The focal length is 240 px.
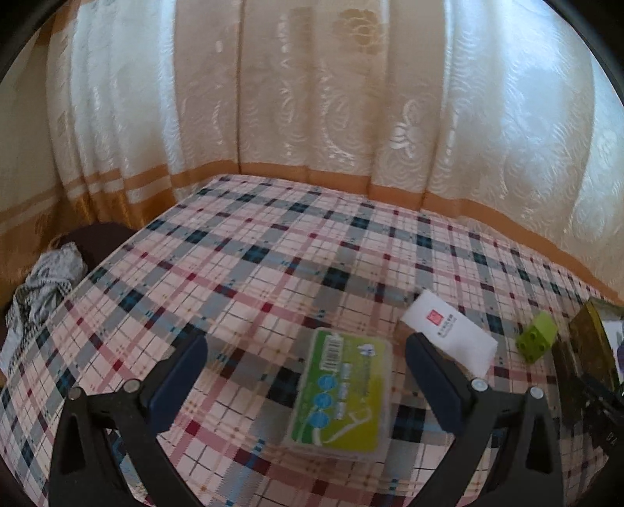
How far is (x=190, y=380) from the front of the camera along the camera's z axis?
82mm

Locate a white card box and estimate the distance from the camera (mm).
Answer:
[449, 332], 140 mm

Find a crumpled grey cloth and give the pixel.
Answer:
(43, 280)

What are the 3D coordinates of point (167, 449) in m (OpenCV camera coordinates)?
(-0.084, 0.111, 0.095)

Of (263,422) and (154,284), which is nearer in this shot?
(263,422)

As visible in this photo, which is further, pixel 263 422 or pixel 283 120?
pixel 283 120

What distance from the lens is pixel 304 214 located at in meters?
0.299

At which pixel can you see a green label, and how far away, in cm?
(342, 392), 11.3 cm

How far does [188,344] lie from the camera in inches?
3.41

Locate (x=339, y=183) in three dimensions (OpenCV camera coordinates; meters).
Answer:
(0.053, -0.129, 0.351)

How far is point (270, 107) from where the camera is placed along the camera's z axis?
0.979ft

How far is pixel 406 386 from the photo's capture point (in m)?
0.138

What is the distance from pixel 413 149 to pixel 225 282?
285mm

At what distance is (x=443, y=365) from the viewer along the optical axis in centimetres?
7.3

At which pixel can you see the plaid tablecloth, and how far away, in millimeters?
(233,265), 222 millimeters

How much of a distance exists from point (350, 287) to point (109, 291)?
0.796ft

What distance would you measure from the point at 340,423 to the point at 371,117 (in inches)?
13.22

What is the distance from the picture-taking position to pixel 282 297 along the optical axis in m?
0.195

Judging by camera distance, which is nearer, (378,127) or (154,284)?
(154,284)

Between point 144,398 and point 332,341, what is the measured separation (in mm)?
106

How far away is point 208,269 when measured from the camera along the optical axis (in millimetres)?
217
